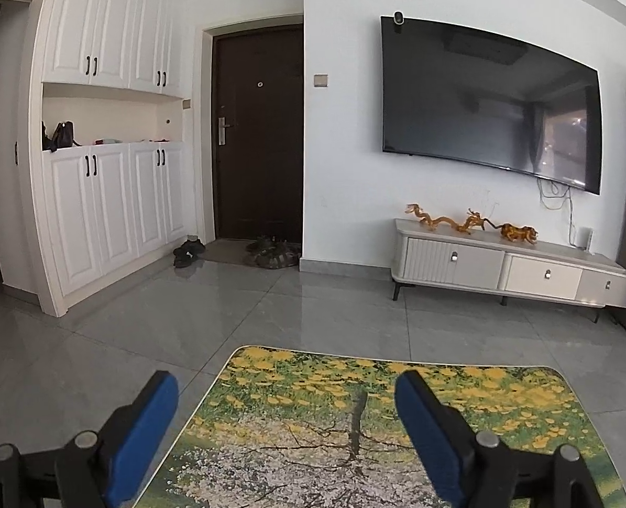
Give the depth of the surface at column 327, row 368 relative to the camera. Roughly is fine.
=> ~47 centimeters
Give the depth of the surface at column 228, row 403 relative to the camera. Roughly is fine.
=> ~38 centimeters
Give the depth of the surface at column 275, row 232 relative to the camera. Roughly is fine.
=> ~272 centimeters
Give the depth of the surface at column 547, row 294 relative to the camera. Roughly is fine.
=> ~155 centimeters
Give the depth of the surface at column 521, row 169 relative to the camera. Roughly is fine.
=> ~162 centimeters
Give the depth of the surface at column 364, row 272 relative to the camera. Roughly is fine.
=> ~206 centimeters
